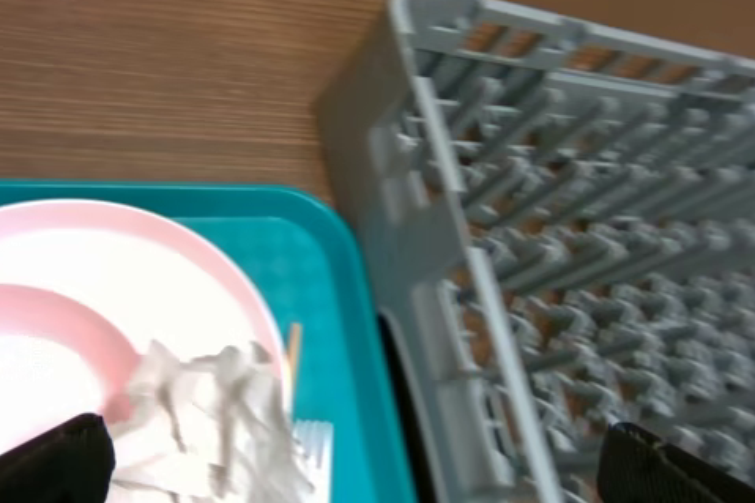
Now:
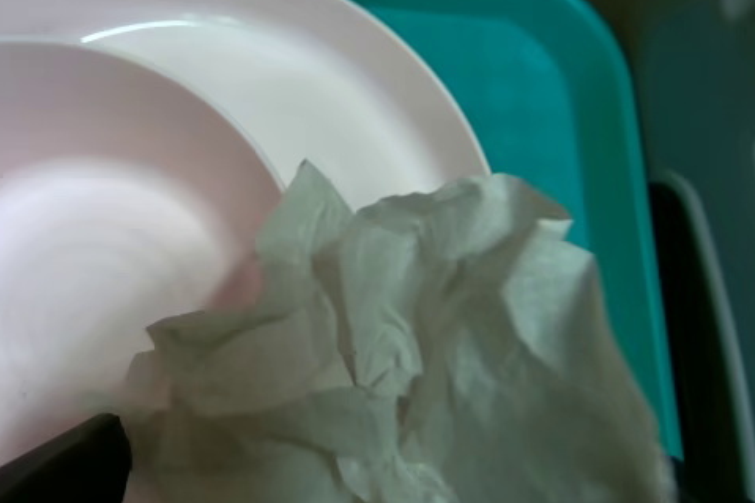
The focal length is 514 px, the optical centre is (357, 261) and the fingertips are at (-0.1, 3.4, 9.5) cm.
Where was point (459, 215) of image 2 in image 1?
[231, 361]
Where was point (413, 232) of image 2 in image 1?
[208, 376]
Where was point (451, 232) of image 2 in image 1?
[228, 370]
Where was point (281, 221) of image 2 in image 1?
[140, 373]
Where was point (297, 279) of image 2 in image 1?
[150, 403]
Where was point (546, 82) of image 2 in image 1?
[309, 252]
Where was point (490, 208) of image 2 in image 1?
[244, 357]
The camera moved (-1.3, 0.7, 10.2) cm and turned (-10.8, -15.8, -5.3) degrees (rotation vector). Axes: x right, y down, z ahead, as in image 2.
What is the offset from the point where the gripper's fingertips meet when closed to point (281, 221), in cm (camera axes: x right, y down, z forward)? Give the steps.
Same point in image 1: (140, 373)
Lens distortion: small, but the point shifts too little to triangulate reliably
Depth ≈ 8.7 cm
Right of the camera = (x - centre x) · depth / focal length = (281 - 357) · 8.7 / 514 = -1.3 cm
Down from the camera = (y - centre y) · depth / focal length = (221 - 261) · 8.7 / 514 = -0.7 cm
From the fingertips = (right, down, depth) - fingertips = (-1.3, -0.7, 8.7) - (-0.1, 3.4, 9.5) = (-1.2, -4.1, -0.8) cm
Is that point where the fingertips would close? no
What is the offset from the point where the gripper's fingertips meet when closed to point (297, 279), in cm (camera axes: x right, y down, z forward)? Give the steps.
Same point in image 1: (150, 403)
Lens distortion: small
With the camera's turn undone = (150, 403) rotated by (10.8, 15.8, 5.3) degrees = (299, 285)
Parallax in y = 285 - 279 = 6 px, too small to triangulate
Depth ≈ 8.4 cm
Right of the camera = (x - centre x) · depth / focal length = (297 - 357) · 8.4 / 514 = -1.0 cm
Down from the camera = (y - centre y) · depth / focal length = (279 - 261) · 8.4 / 514 = 0.3 cm
From the fingertips = (right, down, depth) - fingertips = (-1.0, 0.3, 8.4) - (-0.1, 3.4, 9.5) = (-0.9, -3.1, -1.1) cm
Is that point where the fingertips would close? no
